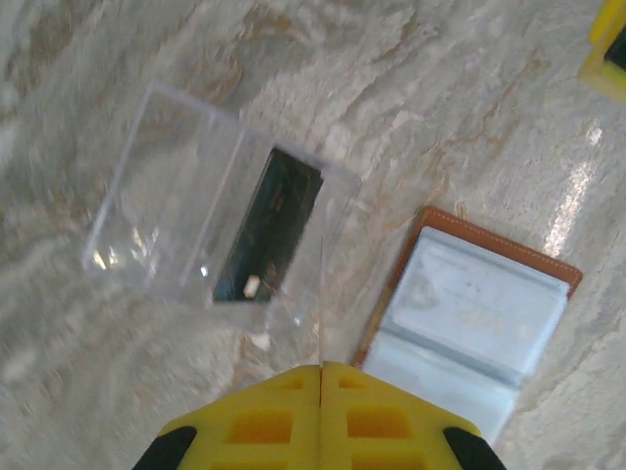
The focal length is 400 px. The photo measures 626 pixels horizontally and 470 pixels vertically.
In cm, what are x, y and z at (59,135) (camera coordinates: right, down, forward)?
(-17.2, -6.7, 26.7)

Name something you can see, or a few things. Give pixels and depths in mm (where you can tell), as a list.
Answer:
- clear plastic sheet (178, 208)
- dark card (269, 226): 223 mm

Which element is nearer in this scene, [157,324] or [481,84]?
[481,84]

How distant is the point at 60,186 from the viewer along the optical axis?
269mm

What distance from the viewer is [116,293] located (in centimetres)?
27.1

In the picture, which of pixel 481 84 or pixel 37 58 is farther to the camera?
pixel 37 58

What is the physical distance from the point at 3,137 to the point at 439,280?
30.6 centimetres

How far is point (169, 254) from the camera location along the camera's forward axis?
0.266 m

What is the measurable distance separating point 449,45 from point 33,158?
0.930 ft

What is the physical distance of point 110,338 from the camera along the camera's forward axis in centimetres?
27.4

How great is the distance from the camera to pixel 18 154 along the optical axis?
0.270 meters

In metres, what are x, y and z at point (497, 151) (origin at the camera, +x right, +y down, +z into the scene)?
(0.114, -0.052, 0.244)

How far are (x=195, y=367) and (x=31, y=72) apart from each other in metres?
0.228

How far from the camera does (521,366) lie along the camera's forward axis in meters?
0.241

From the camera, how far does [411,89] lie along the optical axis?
24.6 centimetres

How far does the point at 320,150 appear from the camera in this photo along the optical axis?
0.253 meters

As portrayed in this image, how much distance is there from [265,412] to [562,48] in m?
0.271
